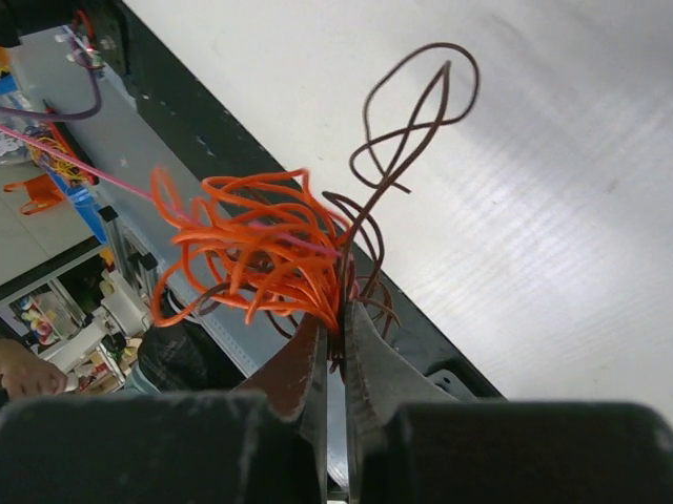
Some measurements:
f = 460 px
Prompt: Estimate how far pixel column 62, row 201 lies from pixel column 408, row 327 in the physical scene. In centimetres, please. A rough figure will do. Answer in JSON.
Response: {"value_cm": 280}

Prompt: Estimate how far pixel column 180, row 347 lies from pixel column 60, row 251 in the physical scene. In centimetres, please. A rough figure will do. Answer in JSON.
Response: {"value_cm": 197}

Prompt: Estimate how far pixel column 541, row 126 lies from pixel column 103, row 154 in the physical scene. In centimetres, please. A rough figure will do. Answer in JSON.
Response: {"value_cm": 67}

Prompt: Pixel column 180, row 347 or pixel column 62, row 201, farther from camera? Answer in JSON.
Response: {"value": "pixel column 62, row 201"}

